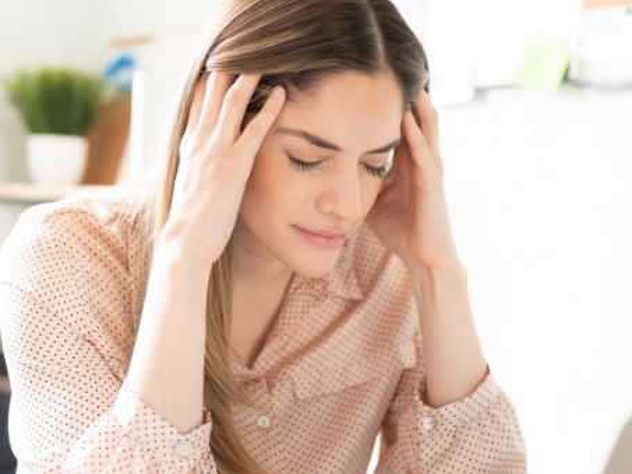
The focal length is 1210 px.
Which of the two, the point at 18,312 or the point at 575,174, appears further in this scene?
the point at 575,174

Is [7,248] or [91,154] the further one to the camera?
[91,154]

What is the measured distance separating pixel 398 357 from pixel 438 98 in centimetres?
73

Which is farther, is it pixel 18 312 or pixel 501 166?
pixel 501 166

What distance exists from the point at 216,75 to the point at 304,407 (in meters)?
0.38

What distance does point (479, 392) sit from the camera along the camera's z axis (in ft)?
4.13

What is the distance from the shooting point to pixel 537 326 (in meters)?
1.84

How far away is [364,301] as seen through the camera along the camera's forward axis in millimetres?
1408

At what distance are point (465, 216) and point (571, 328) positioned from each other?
0.27m

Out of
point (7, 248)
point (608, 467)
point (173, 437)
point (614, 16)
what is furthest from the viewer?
point (614, 16)

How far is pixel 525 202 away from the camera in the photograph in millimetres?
1857

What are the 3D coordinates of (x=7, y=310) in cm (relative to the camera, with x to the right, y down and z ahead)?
(-30, 7, 118)

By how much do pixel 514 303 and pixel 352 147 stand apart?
2.41 ft

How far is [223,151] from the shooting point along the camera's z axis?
120cm

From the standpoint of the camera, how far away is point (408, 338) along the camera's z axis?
139 cm

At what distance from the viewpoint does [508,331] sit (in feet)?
6.16

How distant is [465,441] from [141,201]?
439 millimetres

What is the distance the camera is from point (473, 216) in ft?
6.34

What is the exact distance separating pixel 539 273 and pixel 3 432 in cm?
85

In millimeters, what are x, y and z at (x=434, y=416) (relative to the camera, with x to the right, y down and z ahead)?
(124, 187, 1254)

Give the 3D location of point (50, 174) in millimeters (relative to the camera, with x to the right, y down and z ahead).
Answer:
(-541, -126, 2481)

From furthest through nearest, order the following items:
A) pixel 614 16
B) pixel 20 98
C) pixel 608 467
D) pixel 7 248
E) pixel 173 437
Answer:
pixel 20 98 > pixel 614 16 > pixel 7 248 > pixel 173 437 > pixel 608 467

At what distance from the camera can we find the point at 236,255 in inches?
55.2
